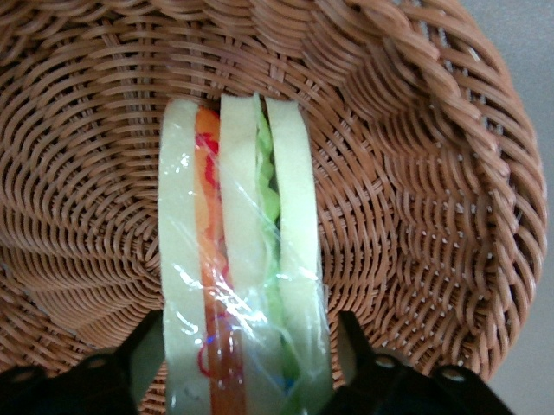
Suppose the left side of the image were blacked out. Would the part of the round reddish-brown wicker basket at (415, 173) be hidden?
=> no
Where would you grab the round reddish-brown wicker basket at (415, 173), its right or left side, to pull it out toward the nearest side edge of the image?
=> right
